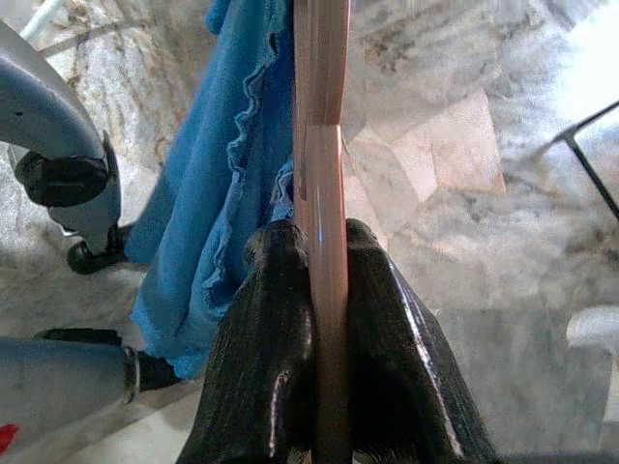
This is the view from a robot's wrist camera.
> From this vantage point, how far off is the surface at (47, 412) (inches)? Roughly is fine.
Around 11 inches
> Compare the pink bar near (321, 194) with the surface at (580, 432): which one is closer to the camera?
The pink bar near (321, 194)
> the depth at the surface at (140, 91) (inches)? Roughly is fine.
Around 35 inches
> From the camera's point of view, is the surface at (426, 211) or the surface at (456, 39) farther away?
The surface at (456, 39)
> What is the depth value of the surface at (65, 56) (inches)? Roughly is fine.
Around 34 inches
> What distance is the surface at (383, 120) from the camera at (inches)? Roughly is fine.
Around 40 inches
